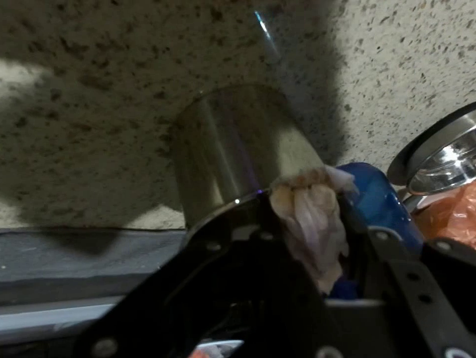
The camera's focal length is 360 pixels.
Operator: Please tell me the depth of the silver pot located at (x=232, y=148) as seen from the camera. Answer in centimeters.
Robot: 18.3 cm from the camera.
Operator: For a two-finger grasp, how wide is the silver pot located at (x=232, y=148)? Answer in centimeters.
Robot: 7.6 cm or so.
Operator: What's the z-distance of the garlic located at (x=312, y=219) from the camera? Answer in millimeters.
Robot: About 147 mm.
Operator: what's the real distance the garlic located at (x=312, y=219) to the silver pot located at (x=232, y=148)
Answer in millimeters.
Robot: Straight line: 58 mm.
